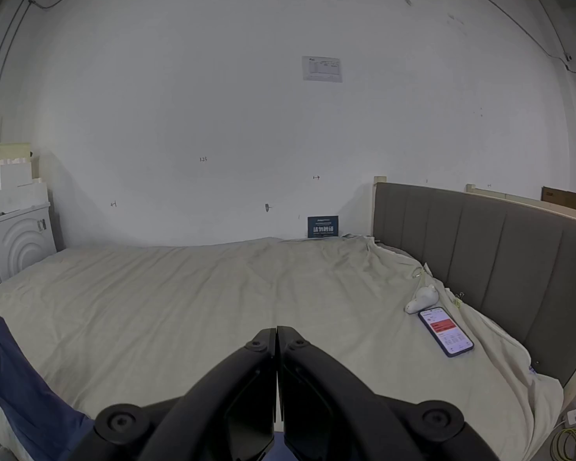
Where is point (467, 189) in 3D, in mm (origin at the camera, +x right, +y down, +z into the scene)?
(1286, -297, 1239)

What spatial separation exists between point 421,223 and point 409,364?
0.520 metres

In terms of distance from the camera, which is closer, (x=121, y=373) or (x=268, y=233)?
(x=121, y=373)

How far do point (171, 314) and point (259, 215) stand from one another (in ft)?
2.502

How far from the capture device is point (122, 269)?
0.776 m

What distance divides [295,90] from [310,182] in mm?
514

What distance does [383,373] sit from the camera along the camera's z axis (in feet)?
1.087

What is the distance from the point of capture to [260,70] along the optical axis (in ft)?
3.295

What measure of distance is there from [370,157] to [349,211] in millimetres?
328

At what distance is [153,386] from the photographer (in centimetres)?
29.1

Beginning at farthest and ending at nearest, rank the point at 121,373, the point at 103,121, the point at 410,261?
the point at 103,121 → the point at 410,261 → the point at 121,373

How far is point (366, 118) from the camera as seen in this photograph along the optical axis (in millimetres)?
1109

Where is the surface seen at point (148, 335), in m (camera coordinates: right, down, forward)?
(-0.331, 0.249, 0.422)

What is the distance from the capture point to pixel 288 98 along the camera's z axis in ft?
3.470

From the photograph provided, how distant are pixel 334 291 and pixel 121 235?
4.289 ft

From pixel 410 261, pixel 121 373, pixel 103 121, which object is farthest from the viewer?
pixel 103 121

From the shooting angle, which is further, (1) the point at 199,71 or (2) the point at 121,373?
(1) the point at 199,71

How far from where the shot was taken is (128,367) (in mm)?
319

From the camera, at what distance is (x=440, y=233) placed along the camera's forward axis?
23.44 inches

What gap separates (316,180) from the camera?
46.36 inches

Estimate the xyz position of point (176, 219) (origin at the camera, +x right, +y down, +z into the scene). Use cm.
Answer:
(-63.2, -6.3, 116.3)

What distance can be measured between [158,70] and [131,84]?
0.648ft

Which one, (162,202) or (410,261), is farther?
(162,202)
